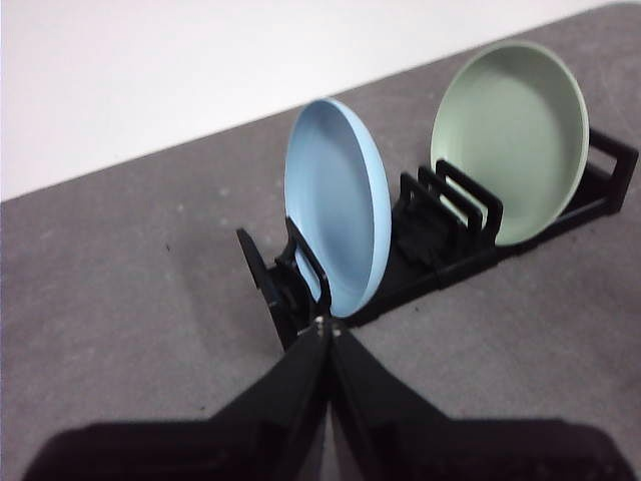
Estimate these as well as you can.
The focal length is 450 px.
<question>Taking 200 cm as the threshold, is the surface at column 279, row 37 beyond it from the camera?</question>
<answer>nope</answer>
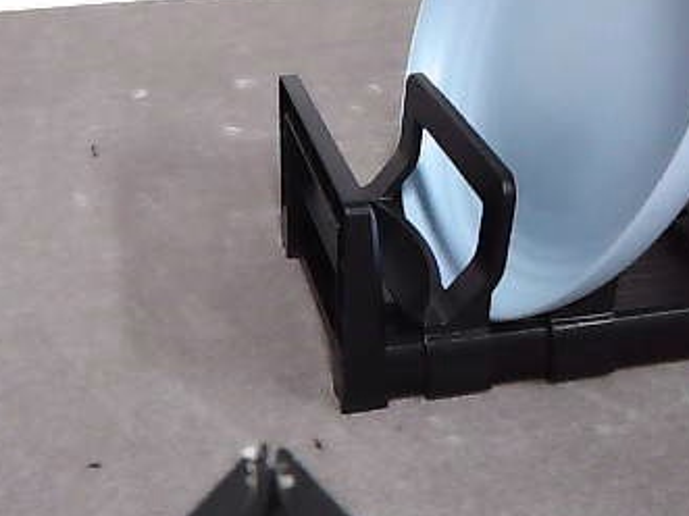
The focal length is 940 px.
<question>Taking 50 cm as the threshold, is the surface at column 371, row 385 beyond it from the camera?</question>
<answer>nope</answer>
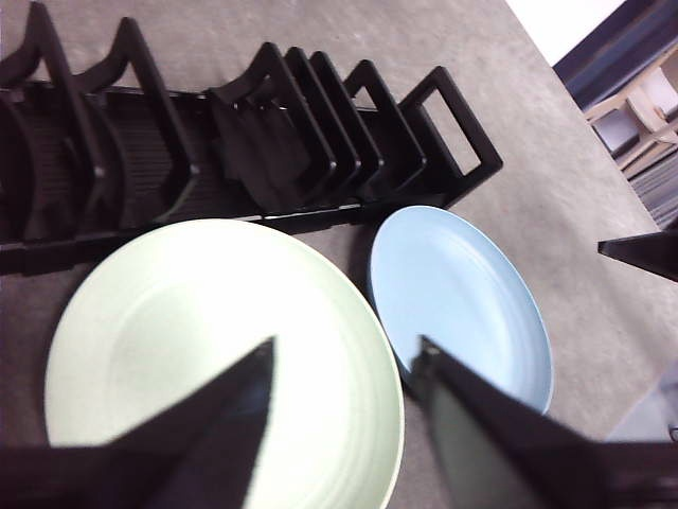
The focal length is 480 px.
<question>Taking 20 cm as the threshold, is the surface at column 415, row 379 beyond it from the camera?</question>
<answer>yep</answer>
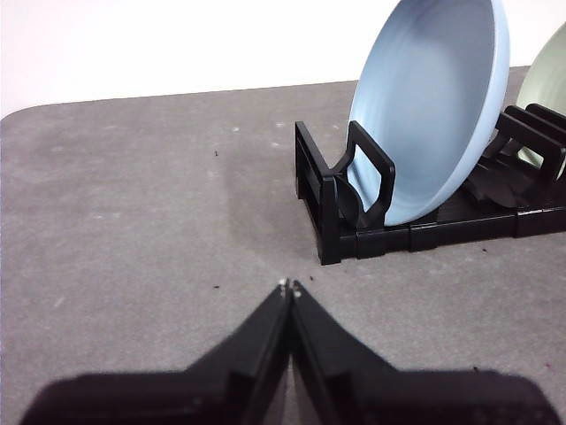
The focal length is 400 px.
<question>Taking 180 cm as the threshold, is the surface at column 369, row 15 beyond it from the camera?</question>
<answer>nope</answer>
